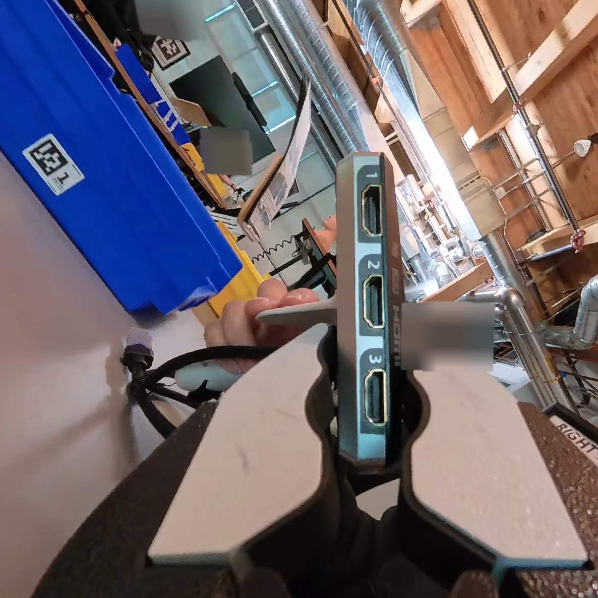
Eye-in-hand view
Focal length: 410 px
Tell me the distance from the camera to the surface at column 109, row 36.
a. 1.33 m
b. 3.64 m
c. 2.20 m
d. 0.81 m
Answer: b.
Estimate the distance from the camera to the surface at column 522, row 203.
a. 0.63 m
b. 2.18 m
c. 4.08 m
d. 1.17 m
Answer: c.
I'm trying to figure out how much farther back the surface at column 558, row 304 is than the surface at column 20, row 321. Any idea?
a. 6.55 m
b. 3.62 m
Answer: b.
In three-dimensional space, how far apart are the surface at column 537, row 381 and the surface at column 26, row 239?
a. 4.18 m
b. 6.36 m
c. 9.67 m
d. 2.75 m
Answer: a.
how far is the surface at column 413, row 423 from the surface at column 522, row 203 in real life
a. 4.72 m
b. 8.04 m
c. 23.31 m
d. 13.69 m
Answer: a.
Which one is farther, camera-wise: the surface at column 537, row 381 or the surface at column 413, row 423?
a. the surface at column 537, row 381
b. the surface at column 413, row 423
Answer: a.
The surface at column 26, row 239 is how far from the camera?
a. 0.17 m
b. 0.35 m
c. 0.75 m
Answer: b.
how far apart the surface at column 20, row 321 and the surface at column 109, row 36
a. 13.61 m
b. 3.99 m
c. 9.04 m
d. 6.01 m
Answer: b.
